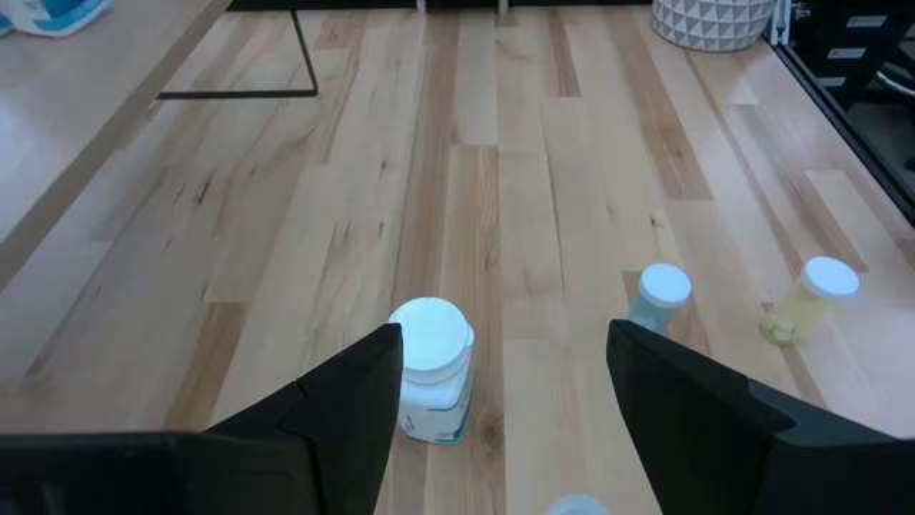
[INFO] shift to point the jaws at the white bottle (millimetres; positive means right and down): (-24, 57)
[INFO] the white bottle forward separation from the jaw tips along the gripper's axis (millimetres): 78
